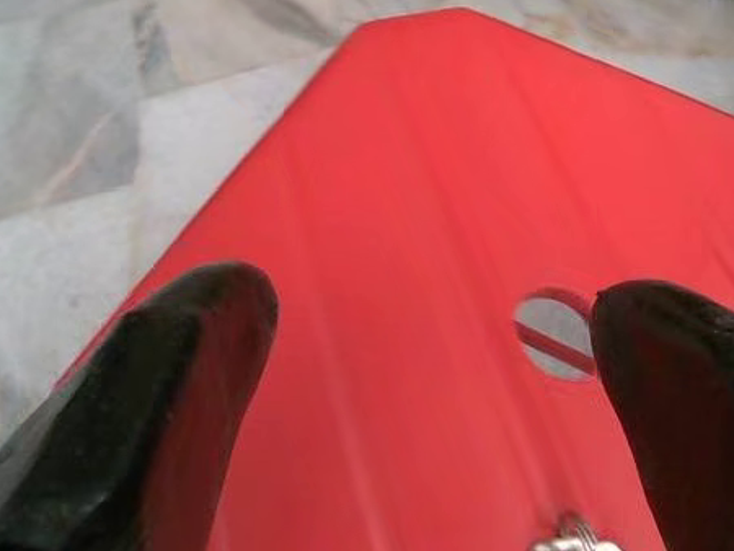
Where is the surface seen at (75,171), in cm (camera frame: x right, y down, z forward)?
(-33.4, -11.8, 75.8)

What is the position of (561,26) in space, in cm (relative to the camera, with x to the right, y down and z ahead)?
(27.0, -34.3, 88.7)

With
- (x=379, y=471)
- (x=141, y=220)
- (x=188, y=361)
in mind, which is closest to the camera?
(x=188, y=361)

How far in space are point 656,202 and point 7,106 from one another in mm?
802

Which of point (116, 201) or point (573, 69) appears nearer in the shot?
point (573, 69)

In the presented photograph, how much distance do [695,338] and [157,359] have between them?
59 millimetres

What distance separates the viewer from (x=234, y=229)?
23.4 cm

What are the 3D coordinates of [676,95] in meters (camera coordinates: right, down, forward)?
(0.129, -0.075, 0.267)

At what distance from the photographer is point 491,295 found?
0.22 metres

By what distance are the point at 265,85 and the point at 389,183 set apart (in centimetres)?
62.8

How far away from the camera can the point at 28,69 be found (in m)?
0.83

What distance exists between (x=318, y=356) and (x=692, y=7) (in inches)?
37.41

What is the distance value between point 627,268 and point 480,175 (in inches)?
2.50

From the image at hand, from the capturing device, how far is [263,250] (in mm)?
230

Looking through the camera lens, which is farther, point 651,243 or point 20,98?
point 20,98

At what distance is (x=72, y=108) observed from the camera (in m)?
0.80

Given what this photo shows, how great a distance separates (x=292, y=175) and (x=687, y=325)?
0.611 ft

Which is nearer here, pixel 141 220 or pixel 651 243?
pixel 651 243

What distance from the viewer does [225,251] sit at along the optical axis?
0.23m

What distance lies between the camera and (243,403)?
0.09m

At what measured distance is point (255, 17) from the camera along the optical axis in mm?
877

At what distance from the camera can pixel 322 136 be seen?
0.26m

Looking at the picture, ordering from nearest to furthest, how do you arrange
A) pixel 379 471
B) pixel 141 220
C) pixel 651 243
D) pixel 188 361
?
pixel 188 361 → pixel 379 471 → pixel 651 243 → pixel 141 220
